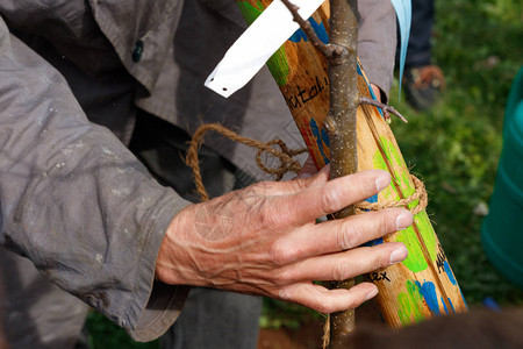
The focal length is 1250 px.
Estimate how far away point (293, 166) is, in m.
1.05
